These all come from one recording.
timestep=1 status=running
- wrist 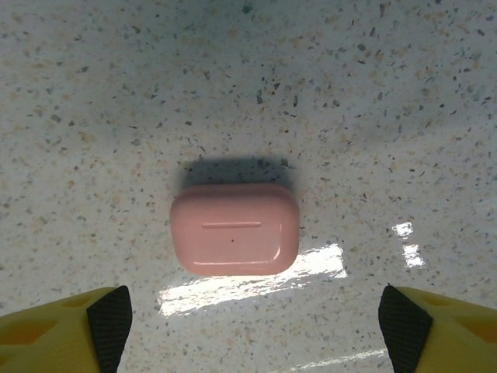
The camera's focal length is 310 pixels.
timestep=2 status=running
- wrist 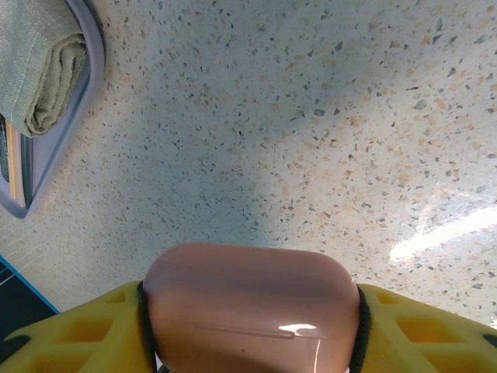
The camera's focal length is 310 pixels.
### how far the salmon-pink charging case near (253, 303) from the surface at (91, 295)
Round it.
17 inches

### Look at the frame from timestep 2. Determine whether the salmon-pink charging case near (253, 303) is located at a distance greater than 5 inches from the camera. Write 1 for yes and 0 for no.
0

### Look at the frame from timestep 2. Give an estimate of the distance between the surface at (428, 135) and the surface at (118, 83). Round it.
7 inches

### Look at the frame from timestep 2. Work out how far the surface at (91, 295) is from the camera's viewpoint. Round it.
16 inches

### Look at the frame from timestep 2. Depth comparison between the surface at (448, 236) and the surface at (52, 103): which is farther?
The surface at (52, 103)

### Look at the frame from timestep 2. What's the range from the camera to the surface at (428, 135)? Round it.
5 inches

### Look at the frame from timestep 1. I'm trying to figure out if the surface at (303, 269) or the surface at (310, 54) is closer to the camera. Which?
The surface at (310, 54)

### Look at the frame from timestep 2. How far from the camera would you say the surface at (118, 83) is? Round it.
7 inches

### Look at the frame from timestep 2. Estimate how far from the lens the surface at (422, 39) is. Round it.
4 inches

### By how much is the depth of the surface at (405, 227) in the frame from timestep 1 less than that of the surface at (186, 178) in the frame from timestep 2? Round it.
2 inches

